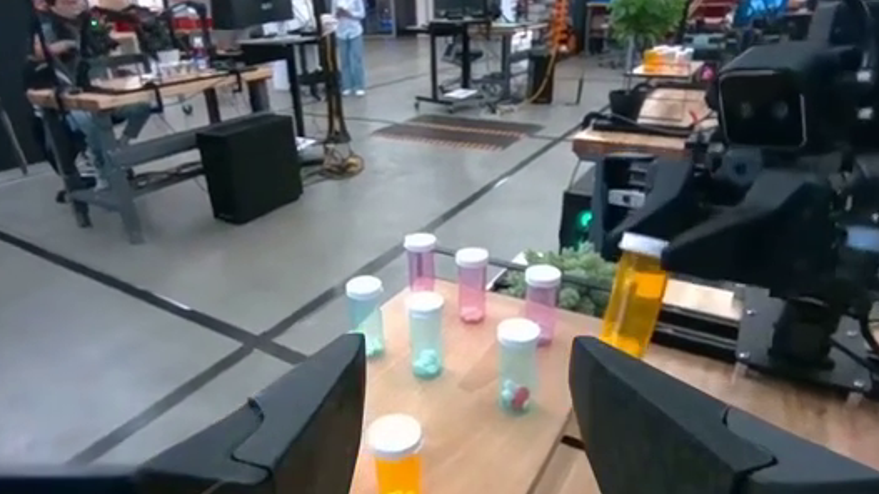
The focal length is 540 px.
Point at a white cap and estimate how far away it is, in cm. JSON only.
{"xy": [394, 431], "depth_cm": 27.2}
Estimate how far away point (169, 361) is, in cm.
209.1
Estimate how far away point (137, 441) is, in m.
1.713
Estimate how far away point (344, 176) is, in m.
4.075
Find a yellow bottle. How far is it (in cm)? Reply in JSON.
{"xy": [637, 289], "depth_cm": 26.3}
